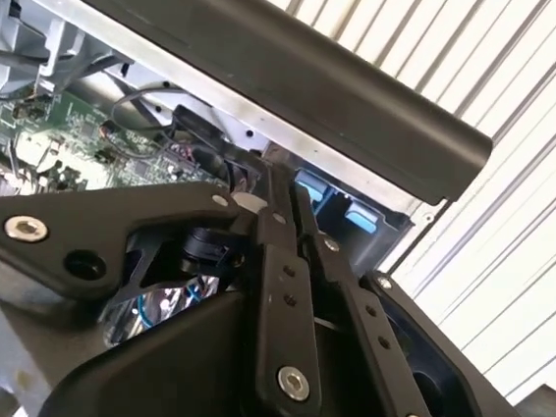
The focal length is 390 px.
distance from the surface at (502, 46) to the surface at (378, 357) in centimeters? Answer in a sentence.
Answer: As the crow flies, the surface at (502, 46) to the surface at (378, 357) is 30.8 centimetres.
how much behind the surface at (502, 46) is the surface at (494, 353)
I need it in centimeters. Answer in a sentence.
Answer: Taking the surface at (502, 46) as the reference, the surface at (494, 353) is farther away by 10.7 centimetres.
Estimate the distance from the camera to the surface at (50, 355). I need it in centimeters. Answer in a sentence.
Answer: The surface at (50, 355) has a depth from the camera of 6.2 centimetres.
